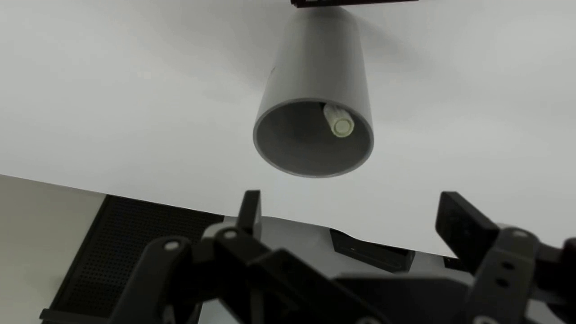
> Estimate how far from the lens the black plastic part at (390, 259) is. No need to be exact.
around 84 cm
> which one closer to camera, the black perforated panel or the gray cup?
the gray cup
